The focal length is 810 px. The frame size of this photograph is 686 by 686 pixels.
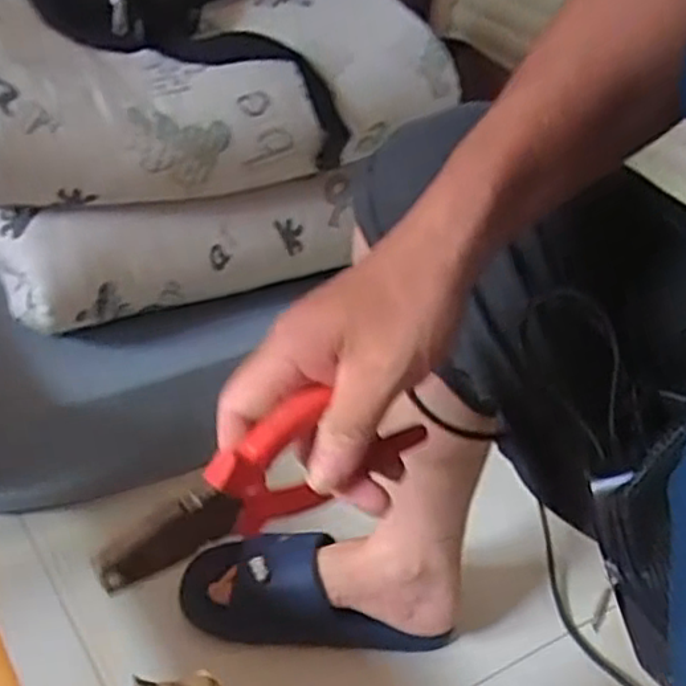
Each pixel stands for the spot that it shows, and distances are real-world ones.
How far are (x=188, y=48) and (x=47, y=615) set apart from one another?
0.620m

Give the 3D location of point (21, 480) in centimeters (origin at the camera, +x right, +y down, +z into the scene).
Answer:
(-34.8, 15.0, 83.6)

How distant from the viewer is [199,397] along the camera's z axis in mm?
906

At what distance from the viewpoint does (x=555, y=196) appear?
429mm

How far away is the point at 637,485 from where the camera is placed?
1.348ft

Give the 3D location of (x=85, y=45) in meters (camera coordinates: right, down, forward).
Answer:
(-0.273, -0.303, 0.892)

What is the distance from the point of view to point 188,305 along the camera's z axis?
37.19 inches

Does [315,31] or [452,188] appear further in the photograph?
[315,31]

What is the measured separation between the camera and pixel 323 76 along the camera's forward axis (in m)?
0.914

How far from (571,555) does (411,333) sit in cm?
66.1

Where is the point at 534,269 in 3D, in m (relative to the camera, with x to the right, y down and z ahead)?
(0.098, -0.034, 0.443)

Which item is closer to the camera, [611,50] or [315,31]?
[611,50]

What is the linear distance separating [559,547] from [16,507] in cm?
63.3

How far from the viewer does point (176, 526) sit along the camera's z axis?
1.160 feet

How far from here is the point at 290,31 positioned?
923 millimetres

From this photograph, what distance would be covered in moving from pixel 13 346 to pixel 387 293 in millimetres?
585

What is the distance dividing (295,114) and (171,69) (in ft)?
0.444

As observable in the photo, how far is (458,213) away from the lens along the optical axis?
1.296ft

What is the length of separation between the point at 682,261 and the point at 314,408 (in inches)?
10.11

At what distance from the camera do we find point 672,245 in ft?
1.678
